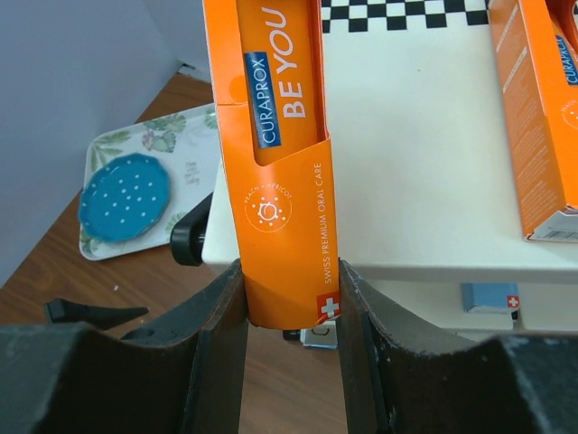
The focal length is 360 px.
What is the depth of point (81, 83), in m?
0.714
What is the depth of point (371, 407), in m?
0.073
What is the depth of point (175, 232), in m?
0.186
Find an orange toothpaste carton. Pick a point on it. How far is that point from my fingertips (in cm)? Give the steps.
Where the fingertips would meet: pixel (292, 265), depth ≈ 14.9 cm
Orange toothpaste carton: pixel (265, 51), depth ≈ 11.8 cm
Ahead = object depth − fingertip depth = 11.8 − 14.9 = -3.1 cm
Right of the fingertips ≈ -0.9 cm
Down from the fingertips ≈ -7.5 cm
Total distance = √(ahead² + right² + down²) = √((-3.1)² + (-0.9)² + (-7.5)²) = 8.2 cm
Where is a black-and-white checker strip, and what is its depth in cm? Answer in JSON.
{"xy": [362, 14], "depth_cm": 23.2}
